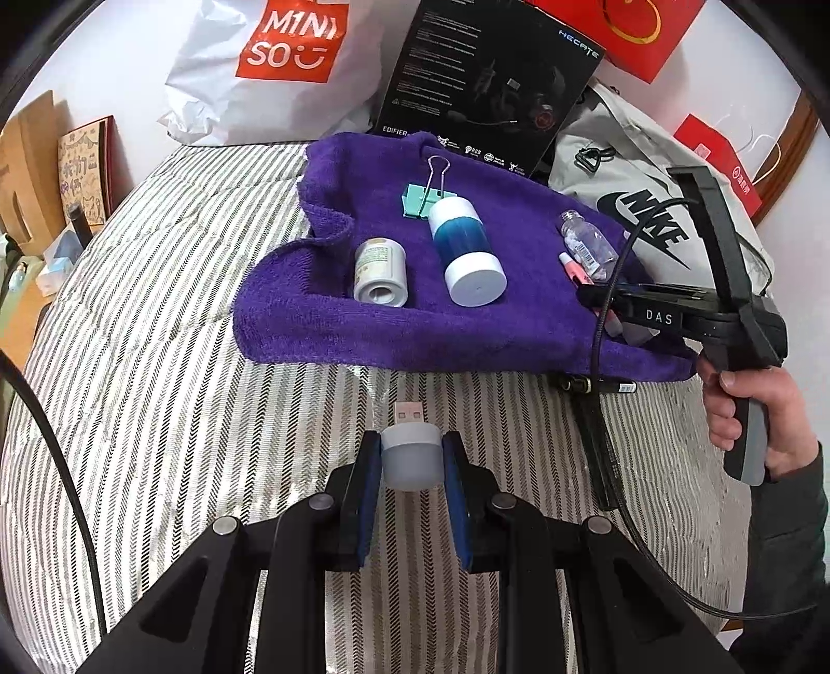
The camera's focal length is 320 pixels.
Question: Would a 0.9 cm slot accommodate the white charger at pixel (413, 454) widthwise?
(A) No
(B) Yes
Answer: A

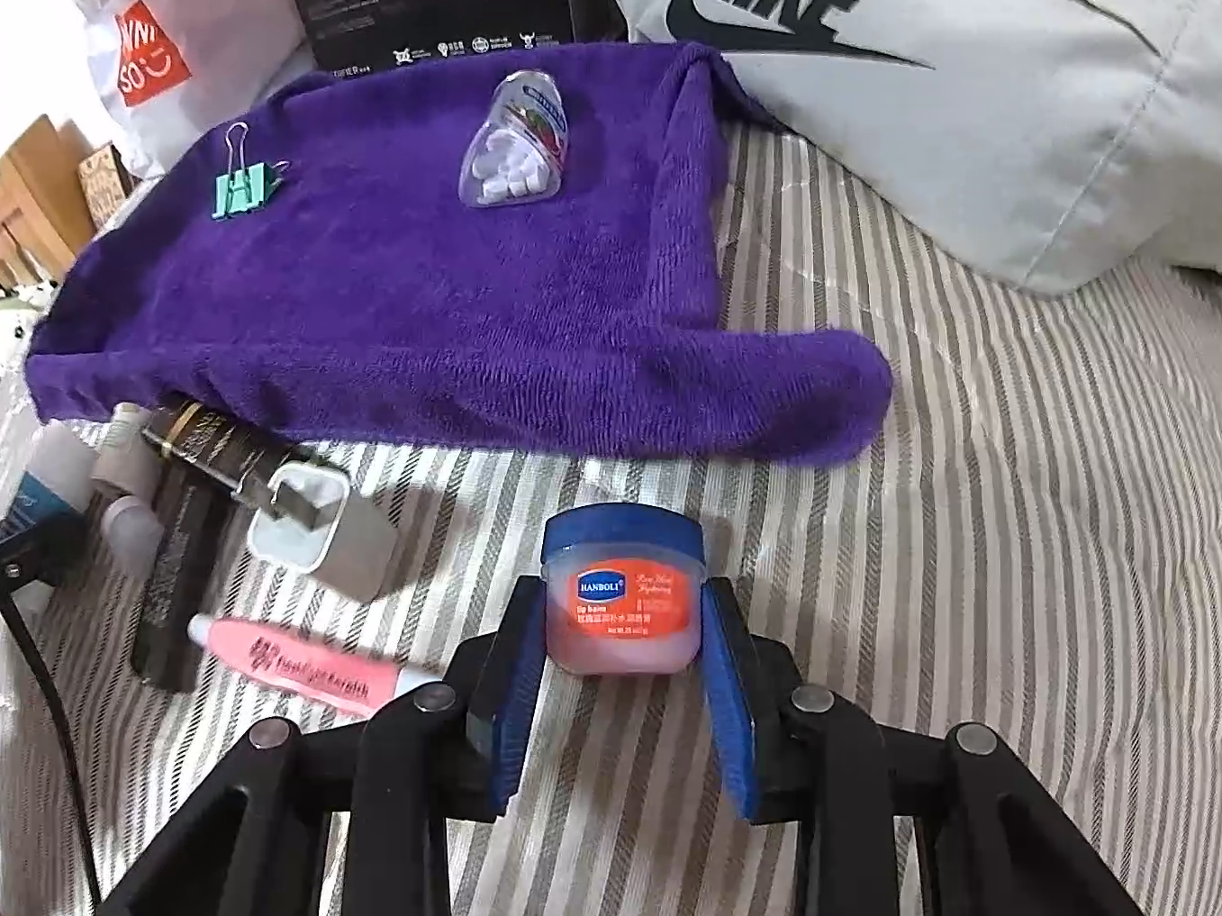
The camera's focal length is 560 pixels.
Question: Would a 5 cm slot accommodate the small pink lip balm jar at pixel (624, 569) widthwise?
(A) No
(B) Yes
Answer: B

